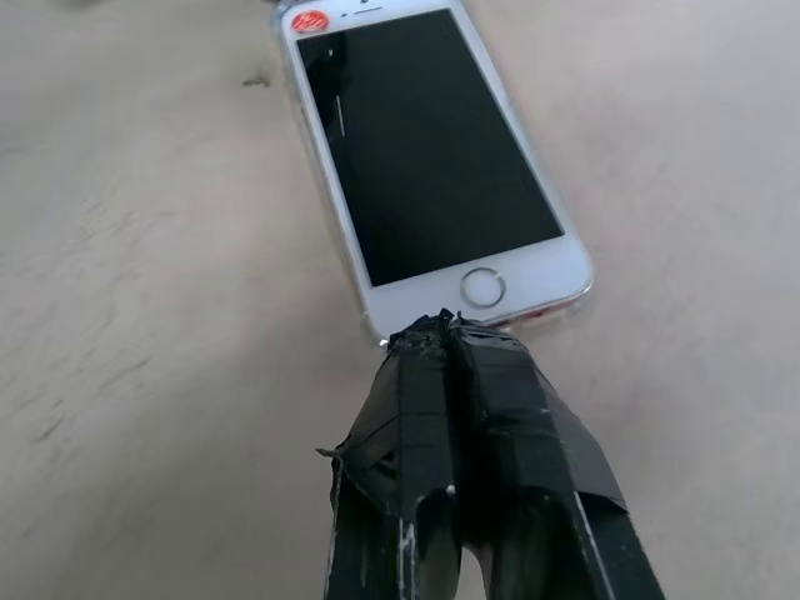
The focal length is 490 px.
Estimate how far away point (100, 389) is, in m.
0.114
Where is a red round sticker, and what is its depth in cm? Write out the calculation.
Pixel: (309, 21)
Edge pixels: (293, 21), (329, 21)
Apparent span = 329 - 293 = 36 px
Real span ≈ 1.1 cm
Depth = focal length × real span / apparent span = 490 × 1.1 / 36 = 15.0 cm
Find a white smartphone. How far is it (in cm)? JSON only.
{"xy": [454, 224], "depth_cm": 12.6}
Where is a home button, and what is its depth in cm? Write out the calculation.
Pixel: (481, 284)
Edge pixels: (461, 288), (505, 288)
Apparent span = 505 - 461 = 44 px
Real span ≈ 1.1 cm
Depth = focal length × real span / apparent span = 490 × 1.1 / 44 = 12.2 cm
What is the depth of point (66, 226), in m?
0.129
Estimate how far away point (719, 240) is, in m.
0.128
